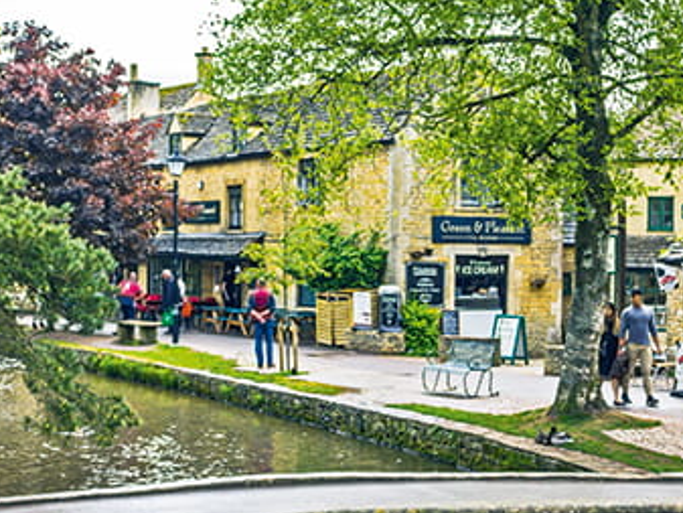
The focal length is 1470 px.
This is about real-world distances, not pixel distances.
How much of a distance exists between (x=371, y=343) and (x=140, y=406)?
9.68m

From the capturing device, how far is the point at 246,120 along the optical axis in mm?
22106

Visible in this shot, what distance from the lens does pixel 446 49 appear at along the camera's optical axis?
2226 cm

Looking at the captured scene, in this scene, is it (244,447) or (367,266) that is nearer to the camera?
(244,447)

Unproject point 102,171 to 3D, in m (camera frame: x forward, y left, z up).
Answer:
(43.86, 6.93, 2.46)

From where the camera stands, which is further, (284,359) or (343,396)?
(284,359)

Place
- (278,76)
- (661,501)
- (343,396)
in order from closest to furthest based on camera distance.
(661,501) < (278,76) < (343,396)

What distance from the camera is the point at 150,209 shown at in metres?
44.8

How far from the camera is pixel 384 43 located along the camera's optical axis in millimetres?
21372

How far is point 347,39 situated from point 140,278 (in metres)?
33.6

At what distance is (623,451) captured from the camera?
19322 mm

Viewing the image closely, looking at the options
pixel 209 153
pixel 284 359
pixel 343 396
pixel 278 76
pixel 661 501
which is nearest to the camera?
pixel 661 501

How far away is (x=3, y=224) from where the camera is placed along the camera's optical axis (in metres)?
14.2

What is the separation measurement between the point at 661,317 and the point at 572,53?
13.6 metres

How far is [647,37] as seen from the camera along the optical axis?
21585 mm

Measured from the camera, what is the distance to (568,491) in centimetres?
1397

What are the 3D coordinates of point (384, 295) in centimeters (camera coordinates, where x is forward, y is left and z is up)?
(3837, -113, -101)

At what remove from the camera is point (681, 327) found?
1217 inches

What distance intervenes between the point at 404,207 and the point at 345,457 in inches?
656

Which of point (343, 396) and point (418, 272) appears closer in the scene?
point (343, 396)

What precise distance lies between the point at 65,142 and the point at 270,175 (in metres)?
6.07

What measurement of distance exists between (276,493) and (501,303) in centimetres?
2609

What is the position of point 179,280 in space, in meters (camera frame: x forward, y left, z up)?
(47.06, 5.08, -0.79)
